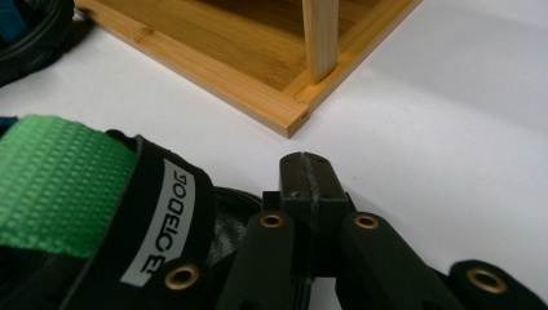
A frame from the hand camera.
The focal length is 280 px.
Depth ordering question: the corner post at [319, 39] in front of the spot at [256, 83] relative to the camera?
(1) No (2) Yes
(2) Yes
Depth ordering question: the spot at [92, 45] in front of the spot at [427, 76] relative to the camera?
(1) No (2) Yes
(1) No
How long would a straight line from the spot at [306, 85] to the corner post at [319, 39] be?
(1) 4 cm (2) 3 cm
(2) 3 cm
depth from camera for the spot at [458, 87]
(1) 8 cm (2) 4 cm (3) 16 cm
(3) 16 cm
Tell me the distance between the camera and the spot at [306, 85].
(1) 30 cm (2) 17 cm
(2) 17 cm
Compute the depth of the spot at [468, 44] in camera coordinates.
(1) 52 cm (2) 30 cm (3) 18 cm (4) 90 cm
(3) 18 cm
What's the depth to the spot at [359, 111]?
(1) 7 cm (2) 3 cm (3) 2 cm (4) 16 cm
(4) 16 cm
The spot at [458, 87] from the spot at [256, 83], distance?
(1) 19 cm (2) 7 cm (3) 12 cm
(3) 12 cm
